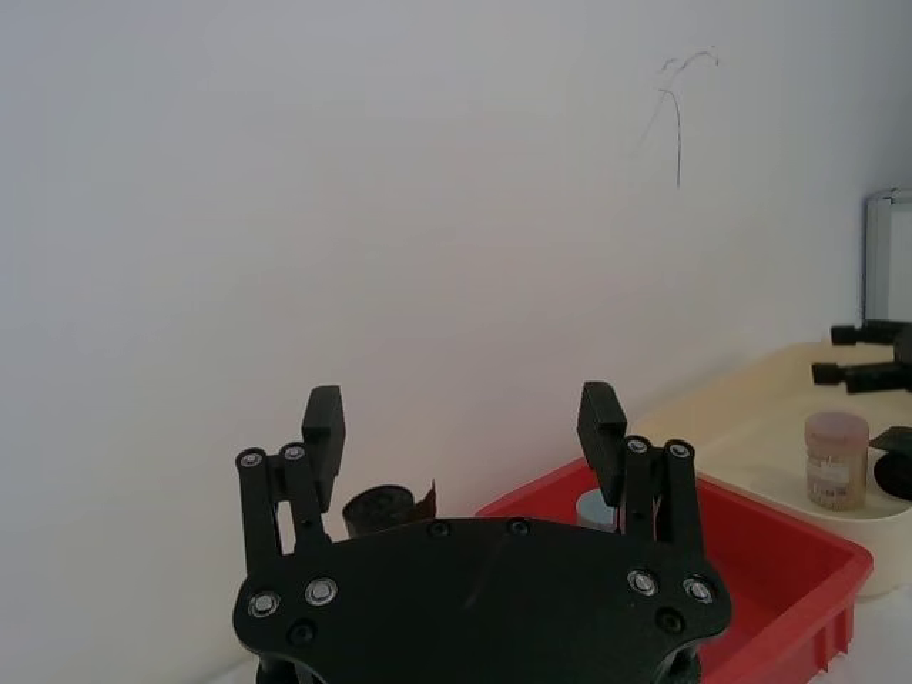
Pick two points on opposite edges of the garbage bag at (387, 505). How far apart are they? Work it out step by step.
Physical span ≈ 6.1 cm
Edges: (343, 517), (435, 493)
Span in the image = sqrt((435 - 343)^2 + (517 - 493)^2) = 95 px
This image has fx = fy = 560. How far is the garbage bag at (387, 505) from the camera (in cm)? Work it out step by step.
Distance = focal length * physical span / span in the image = 560 * 6.1 / 95 = 36.0 cm
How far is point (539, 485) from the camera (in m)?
0.535
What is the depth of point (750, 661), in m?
0.311
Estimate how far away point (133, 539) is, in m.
0.429
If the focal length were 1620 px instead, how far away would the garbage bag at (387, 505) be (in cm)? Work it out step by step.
Distance = focal length * physical span / span in the image = 1620 * 6.1 / 95 = 104.0 cm
